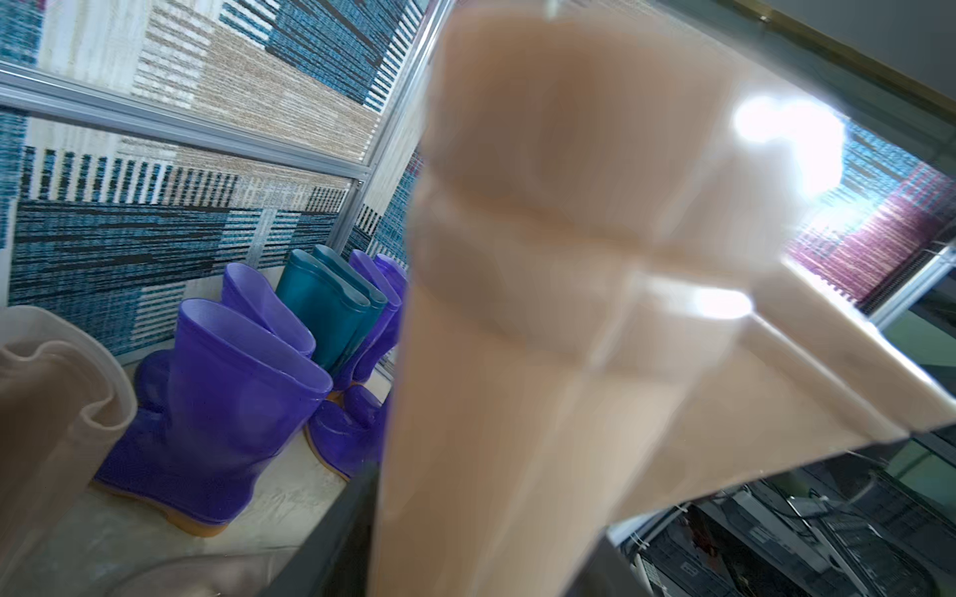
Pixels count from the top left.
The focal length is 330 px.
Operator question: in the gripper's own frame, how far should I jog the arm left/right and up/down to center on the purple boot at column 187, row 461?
left: 31.6 centimeters, down: 25.1 centimeters
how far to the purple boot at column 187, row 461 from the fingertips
45.0 centimeters
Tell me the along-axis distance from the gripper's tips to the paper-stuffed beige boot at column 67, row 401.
13.6 centimeters
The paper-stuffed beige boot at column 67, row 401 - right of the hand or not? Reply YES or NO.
NO
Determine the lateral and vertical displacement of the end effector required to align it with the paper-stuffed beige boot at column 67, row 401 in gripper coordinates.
left: 31.2 centimeters, down: 10.5 centimeters
